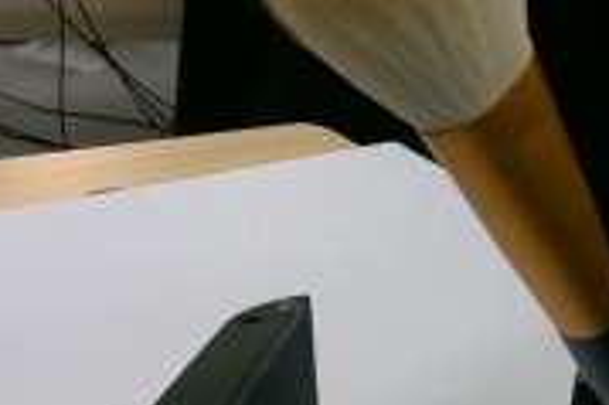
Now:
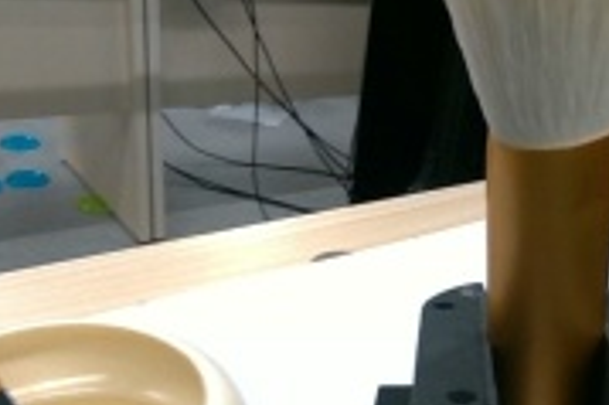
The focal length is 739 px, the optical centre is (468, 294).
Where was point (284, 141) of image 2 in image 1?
[101, 89]
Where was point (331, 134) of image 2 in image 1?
[155, 83]
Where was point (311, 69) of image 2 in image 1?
[126, 9]
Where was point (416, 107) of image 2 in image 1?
[243, 53]
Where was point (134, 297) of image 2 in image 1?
out of view
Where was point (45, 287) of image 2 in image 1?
out of view
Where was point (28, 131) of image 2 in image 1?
out of view
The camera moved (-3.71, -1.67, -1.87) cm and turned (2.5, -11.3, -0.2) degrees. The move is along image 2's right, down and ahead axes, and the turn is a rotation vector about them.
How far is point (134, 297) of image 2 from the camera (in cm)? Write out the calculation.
In image 1: out of view, so can't triangulate
Estimated depth ≈ 44.5 cm
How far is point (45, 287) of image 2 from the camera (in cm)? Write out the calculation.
In image 1: out of view, so can't triangulate
Estimated depth ≈ 44.0 cm
